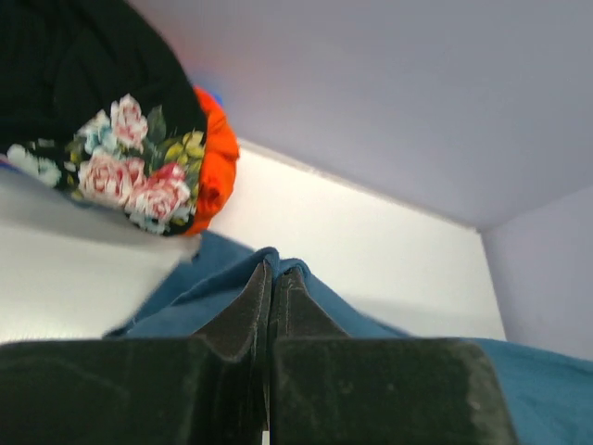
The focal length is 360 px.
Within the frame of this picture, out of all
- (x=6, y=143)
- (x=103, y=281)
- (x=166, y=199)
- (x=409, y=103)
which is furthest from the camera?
(x=409, y=103)

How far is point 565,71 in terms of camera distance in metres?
0.53

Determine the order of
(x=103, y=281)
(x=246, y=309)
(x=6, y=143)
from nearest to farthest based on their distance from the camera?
(x=246, y=309) < (x=6, y=143) < (x=103, y=281)

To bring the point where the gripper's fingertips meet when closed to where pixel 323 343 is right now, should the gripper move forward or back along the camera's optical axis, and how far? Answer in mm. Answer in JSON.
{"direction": "back", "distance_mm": 115}

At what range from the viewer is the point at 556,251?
2.745 ft

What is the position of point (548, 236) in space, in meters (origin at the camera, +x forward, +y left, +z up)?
(0.858, -0.598, -0.024)

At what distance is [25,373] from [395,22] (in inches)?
21.37

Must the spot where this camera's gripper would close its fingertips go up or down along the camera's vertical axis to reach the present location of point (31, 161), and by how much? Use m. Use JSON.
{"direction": "up", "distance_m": 0.081}

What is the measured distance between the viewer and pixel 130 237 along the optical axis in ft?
1.68

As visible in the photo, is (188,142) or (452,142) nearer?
(188,142)

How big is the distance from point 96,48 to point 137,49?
4.9 cm

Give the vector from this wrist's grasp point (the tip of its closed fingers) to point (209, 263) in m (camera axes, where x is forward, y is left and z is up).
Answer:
(0.396, 0.127, -0.036)

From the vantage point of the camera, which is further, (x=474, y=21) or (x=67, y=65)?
(x=474, y=21)

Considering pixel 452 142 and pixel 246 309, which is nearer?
pixel 246 309

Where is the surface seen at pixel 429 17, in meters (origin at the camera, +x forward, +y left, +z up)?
(0.464, -0.169, 0.271)

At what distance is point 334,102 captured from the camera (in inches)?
23.65

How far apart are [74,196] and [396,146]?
542 millimetres

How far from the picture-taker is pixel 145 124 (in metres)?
0.43

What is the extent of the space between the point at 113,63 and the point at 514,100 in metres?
0.59

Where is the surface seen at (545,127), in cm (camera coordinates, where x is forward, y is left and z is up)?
(63.9, -43.9, 17.7)

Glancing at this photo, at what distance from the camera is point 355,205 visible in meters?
0.78

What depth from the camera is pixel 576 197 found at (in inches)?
32.38

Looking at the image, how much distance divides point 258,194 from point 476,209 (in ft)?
1.89

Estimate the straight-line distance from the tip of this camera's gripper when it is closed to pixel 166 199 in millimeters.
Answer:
319

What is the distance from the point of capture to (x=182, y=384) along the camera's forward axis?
34 millimetres

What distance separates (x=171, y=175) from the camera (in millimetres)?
431

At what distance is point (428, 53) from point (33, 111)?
48.8cm
